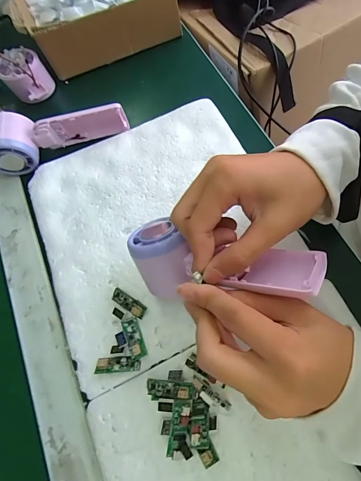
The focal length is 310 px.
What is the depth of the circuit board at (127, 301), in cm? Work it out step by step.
Opposite edges: (113, 292), (144, 314)
Actual size ≈ 3.7 cm
Size in the image = √((144 − 113)² + (314 − 292)²) = 38 px
Distance from the camera = focal length × actual size ÷ size in the image = 310 × 3.7 ÷ 38 = 30.2 cm
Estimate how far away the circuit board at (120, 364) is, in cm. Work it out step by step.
Opposite edges: (96, 366), (141, 362)
Actual size ≈ 4.1 cm
Size in the image = √((141 − 96)² + (366 − 362)²) = 45 px
Distance from the camera = focal length × actual size ÷ size in the image = 310 × 4.1 ÷ 45 = 28.2 cm
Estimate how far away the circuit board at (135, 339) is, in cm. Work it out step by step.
Opposite edges: (130, 316), (139, 358)
Actual size ≈ 3.9 cm
Size in the image = √((139 − 130)² + (358 − 316)²) = 43 px
Distance from the camera = focal length × actual size ÷ size in the image = 310 × 3.9 ÷ 43 = 28.1 cm
